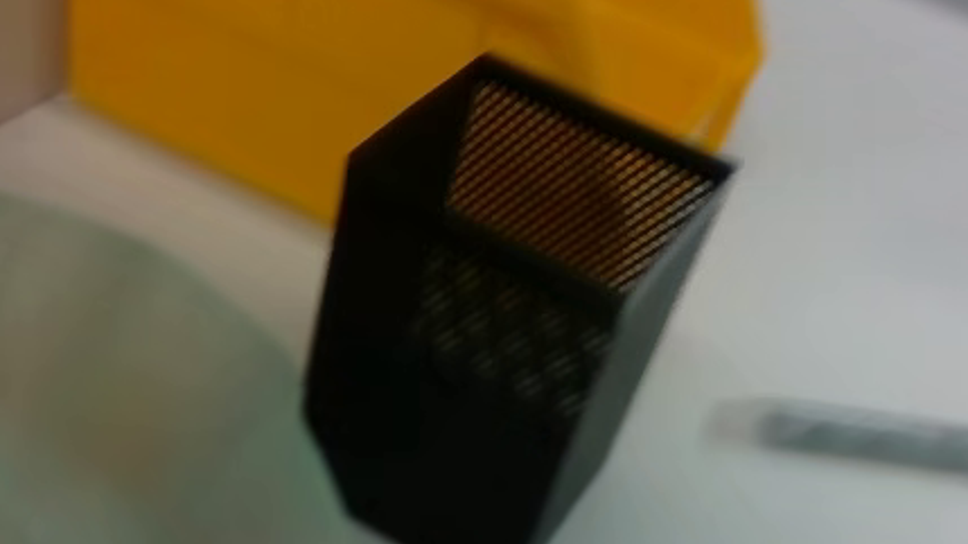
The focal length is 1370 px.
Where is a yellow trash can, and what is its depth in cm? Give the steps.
Position in the image: (260, 21)
Opposite edges: (71, 49), (759, 49)
Apparent size = 759 - 71 = 688 px
Actual size: about 24.0 cm
Distance from the camera = focal length * actual size / apparent size = 1370 * 24.0 / 688 = 47.8 cm
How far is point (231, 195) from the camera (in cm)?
47.4
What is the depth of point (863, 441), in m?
0.433
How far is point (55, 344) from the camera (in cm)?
36.9
